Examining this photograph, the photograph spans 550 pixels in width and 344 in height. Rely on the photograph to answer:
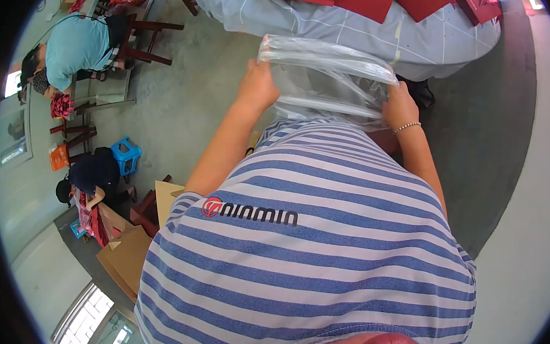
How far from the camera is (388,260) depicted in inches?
4.67

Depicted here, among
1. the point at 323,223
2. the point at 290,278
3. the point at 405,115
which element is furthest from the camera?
the point at 405,115

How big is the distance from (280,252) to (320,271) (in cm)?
3.1

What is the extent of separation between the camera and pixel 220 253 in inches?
4.91

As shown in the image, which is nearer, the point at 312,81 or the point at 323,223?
the point at 323,223

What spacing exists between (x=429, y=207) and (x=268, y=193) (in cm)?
16.7

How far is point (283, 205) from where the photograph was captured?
0.151 meters

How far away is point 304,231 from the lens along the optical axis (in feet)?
0.455

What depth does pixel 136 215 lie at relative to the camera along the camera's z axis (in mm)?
1141

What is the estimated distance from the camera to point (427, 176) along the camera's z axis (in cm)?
27.8

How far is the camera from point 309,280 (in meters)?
0.116

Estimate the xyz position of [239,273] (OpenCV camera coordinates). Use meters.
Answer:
(-0.025, 0.068, 0.117)

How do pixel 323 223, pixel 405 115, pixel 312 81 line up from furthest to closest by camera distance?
1. pixel 312 81
2. pixel 405 115
3. pixel 323 223

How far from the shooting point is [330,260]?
127 mm

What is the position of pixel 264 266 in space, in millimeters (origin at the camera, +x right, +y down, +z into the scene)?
(-8, 64, 121)

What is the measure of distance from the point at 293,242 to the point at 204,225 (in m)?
0.070

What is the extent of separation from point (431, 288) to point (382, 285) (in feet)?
0.195

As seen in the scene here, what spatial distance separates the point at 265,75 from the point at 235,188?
261 mm

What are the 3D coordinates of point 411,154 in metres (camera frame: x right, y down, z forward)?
(0.246, -0.031, 0.288)

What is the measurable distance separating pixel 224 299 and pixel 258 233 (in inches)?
2.10

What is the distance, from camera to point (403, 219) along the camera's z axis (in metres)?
0.149

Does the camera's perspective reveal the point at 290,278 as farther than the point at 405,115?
No
